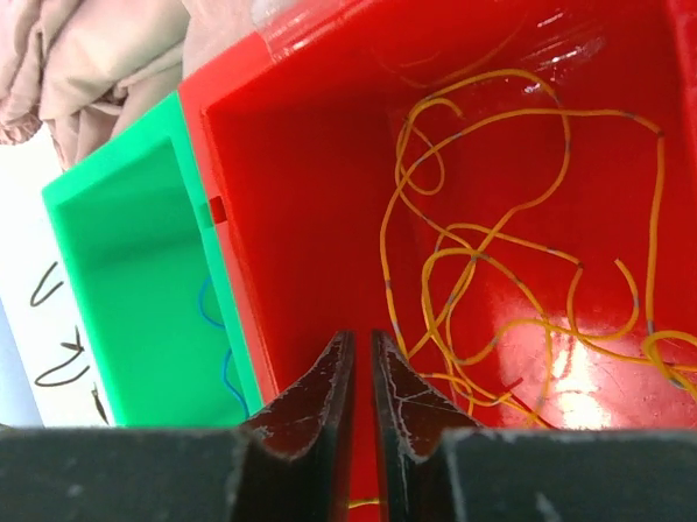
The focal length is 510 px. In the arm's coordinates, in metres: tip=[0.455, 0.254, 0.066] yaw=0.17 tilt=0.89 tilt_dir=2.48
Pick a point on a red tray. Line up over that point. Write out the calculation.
Red tray: pixel (297, 104)
Where the gripper would land: (432, 305)
Error right in the image ≈ -0.016 m
Error up in the image ≈ 0.066 m
Image right, in the arm's axes = (cos(yaw), sin(yaw)) = (cos(0.17), sin(0.17)) = (0.986, 0.169)
Image up, in the arm's axes = (-sin(yaw), cos(yaw)) = (-0.169, 0.986)
Move = error right × image right + error up × image up = -0.016 × (0.986, 0.169) + 0.066 × (-0.169, 0.986) = (-0.027, 0.062) m
Target = tip + move = (0.455, 0.254) + (-0.027, 0.062) = (0.428, 0.316) m
Distance to move = √((-0.027)² + 0.062²) = 0.068 m
Lined up already (within 0.02 m)? 0.068 ≥ 0.02, so no
